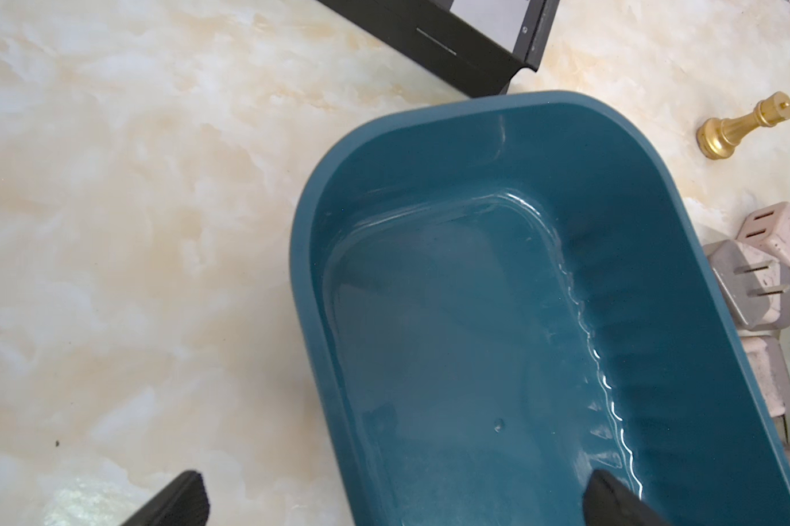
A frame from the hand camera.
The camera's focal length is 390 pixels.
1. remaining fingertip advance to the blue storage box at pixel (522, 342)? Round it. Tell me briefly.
About 0.10 metres, forward only.
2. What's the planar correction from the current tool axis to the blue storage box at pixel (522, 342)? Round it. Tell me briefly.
Move 0.06 metres to the right and 0.03 metres down.
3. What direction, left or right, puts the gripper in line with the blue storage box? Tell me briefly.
Confirmed: right.
